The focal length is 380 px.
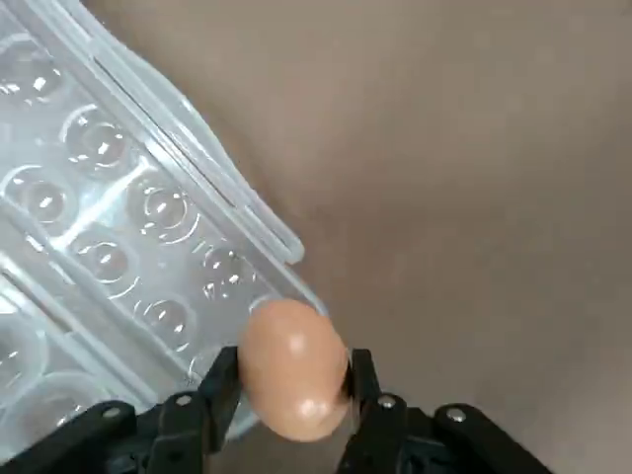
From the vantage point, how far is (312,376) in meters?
0.14

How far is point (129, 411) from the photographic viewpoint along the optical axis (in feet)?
0.34

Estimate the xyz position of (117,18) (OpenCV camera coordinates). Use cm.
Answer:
(-11.0, -12.2, 20.7)

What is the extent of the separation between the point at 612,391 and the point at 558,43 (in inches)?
9.33

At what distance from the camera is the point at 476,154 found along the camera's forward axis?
23.6 cm

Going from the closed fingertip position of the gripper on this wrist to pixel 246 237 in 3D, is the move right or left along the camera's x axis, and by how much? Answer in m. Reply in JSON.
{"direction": "left", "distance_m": 0.033}

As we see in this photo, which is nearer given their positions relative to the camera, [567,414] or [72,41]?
[72,41]

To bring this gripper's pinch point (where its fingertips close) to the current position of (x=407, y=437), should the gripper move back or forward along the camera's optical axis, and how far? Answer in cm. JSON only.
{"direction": "back", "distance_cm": 6.4}

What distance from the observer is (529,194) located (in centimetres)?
24.3

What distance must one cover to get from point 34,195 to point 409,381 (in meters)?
0.25

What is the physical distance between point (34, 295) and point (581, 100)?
346 millimetres

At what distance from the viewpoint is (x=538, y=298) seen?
0.830 ft

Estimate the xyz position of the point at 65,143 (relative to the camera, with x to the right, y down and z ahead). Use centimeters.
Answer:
(-14.1, -5.5, 21.2)

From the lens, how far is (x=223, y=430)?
123mm

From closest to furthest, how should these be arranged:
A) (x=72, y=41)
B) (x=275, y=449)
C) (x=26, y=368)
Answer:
(x=72, y=41)
(x=26, y=368)
(x=275, y=449)

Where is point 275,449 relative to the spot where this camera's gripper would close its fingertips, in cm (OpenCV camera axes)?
(-2.0, 8.5, 9.3)

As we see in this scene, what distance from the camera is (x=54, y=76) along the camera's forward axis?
20.7cm

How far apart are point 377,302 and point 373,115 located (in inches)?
4.54

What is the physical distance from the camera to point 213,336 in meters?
0.23

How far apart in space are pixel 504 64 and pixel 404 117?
6.9 centimetres

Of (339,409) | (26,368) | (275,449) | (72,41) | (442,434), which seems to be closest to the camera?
(442,434)

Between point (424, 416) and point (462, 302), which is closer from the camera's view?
point (424, 416)

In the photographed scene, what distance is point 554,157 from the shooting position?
0.790ft

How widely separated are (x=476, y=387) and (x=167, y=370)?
20.2 cm

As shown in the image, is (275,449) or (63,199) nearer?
(63,199)

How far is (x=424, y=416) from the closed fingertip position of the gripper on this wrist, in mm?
61

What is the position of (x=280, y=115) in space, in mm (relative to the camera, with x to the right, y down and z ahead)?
(-21, -74, 223)
